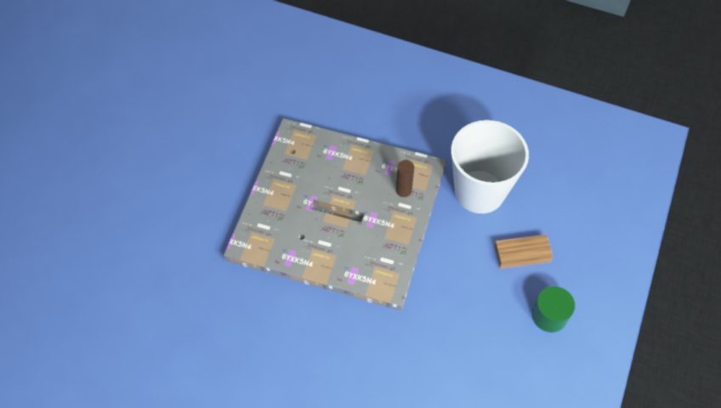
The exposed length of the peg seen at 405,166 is 5.2 cm.
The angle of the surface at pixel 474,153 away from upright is 9 deg.
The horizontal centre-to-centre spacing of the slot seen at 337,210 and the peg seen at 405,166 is 8.2 cm.
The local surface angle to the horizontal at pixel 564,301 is 0 deg.
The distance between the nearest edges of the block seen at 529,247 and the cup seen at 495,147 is 4.2 cm.
